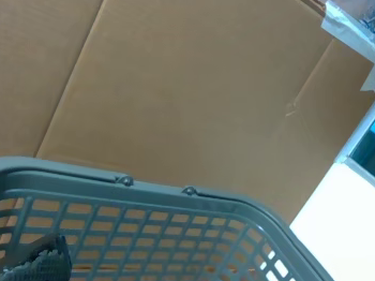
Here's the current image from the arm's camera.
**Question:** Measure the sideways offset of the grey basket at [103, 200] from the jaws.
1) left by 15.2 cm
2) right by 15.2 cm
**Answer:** 1) left by 15.2 cm

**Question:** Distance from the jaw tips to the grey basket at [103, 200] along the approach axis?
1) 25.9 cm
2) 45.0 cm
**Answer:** 1) 25.9 cm

